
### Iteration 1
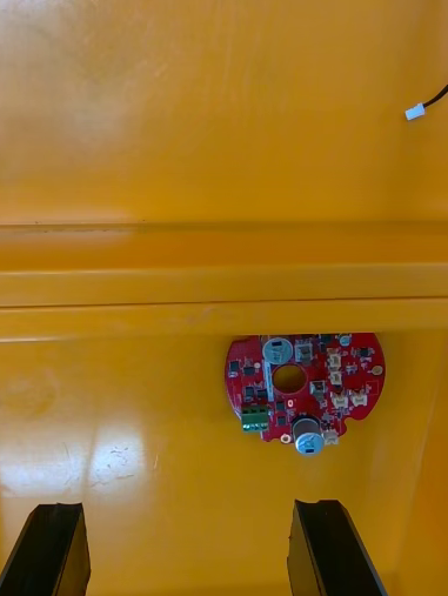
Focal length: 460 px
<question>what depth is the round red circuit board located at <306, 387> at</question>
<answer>26.9 centimeters</answer>
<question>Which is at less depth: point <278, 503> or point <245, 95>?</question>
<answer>point <245, 95></answer>
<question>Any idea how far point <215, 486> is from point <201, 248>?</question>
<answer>17.1 centimeters</answer>

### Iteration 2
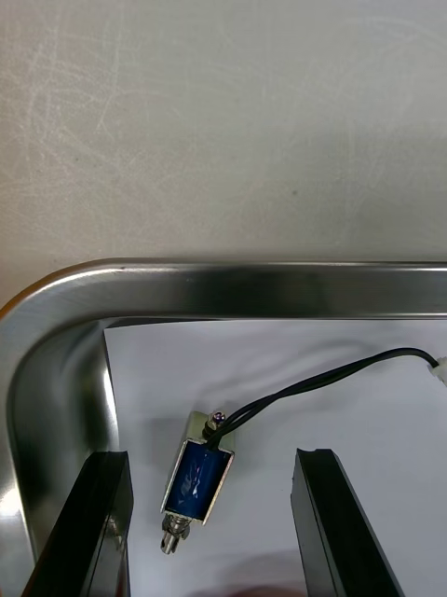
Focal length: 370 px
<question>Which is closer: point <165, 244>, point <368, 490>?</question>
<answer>point <165, 244></answer>
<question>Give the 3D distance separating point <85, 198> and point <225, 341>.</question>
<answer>5.6 centimeters</answer>
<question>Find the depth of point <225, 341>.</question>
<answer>10.8 centimeters</answer>

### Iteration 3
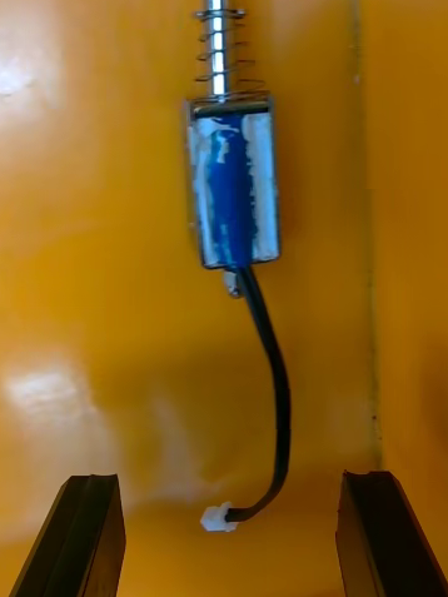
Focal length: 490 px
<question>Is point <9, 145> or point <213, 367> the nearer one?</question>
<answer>point <9, 145></answer>

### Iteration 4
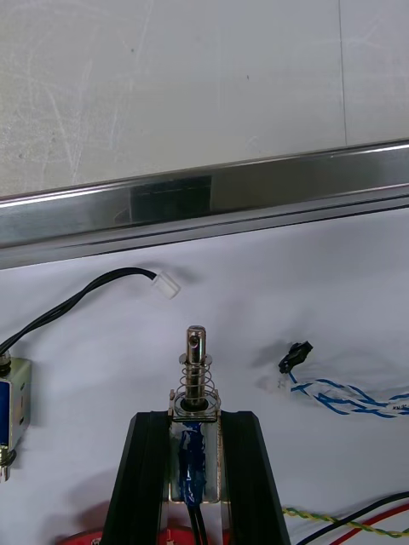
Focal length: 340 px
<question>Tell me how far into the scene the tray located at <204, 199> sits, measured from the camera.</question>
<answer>8.6 centimeters</answer>
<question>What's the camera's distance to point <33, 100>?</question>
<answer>10.4 centimeters</answer>

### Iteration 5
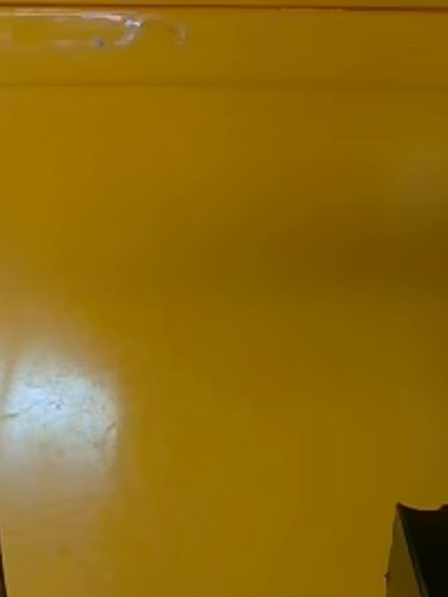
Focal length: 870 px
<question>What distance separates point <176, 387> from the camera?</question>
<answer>27.0 centimeters</answer>
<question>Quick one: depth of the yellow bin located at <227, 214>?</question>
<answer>24.1 centimeters</answer>

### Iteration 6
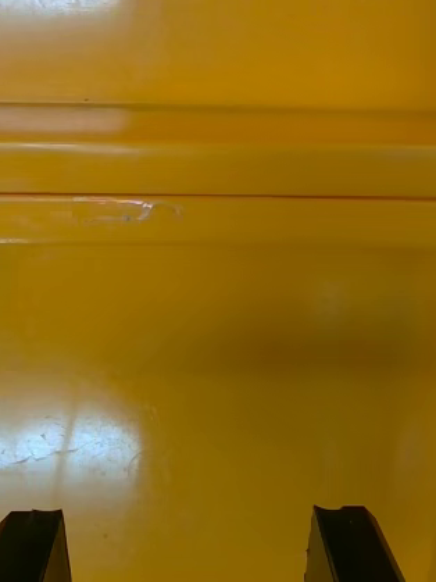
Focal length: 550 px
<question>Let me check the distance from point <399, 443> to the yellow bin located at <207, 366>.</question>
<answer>10.6 centimeters</answer>
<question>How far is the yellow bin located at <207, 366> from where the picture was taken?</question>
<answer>25.0 centimeters</answer>
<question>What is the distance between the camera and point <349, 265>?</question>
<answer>23.7 centimeters</answer>
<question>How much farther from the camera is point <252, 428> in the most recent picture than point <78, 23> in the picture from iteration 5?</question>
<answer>11.6 centimeters</answer>
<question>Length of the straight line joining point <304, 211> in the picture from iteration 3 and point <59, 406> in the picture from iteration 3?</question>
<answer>7.2 centimeters</answer>
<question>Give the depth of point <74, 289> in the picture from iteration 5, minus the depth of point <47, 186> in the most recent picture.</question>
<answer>9.9 centimeters</answer>
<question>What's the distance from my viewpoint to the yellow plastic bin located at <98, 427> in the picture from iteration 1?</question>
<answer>27.2 centimeters</answer>
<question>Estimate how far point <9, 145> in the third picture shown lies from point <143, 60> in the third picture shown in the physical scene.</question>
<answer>3.0 centimeters</answer>
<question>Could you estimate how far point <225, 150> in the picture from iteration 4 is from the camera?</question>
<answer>11.3 centimeters</answer>
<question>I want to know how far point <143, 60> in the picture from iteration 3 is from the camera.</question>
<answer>8.7 centimeters</answer>
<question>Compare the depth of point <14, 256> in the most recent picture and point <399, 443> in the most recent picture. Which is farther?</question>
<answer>point <399, 443> in the most recent picture</answer>
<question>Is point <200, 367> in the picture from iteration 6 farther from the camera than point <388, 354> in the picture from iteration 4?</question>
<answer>yep</answer>
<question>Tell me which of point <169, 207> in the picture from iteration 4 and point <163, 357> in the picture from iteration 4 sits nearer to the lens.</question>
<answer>point <169, 207> in the picture from iteration 4</answer>
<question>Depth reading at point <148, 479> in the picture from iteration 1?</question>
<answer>29.0 centimeters</answer>
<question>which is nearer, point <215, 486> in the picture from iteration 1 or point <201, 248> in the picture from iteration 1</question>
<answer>point <201, 248> in the picture from iteration 1</answer>
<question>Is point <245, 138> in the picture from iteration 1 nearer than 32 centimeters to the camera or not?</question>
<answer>yep</answer>
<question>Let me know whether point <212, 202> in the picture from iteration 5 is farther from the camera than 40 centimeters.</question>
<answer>nope</answer>
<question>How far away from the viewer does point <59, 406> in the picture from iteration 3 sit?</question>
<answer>11.8 centimeters</answer>
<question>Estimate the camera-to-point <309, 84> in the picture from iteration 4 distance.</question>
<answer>11.0 centimeters</answer>
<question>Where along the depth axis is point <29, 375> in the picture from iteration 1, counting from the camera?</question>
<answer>25.5 centimeters</answer>
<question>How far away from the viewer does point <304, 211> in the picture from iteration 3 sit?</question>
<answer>10.4 centimeters</answer>
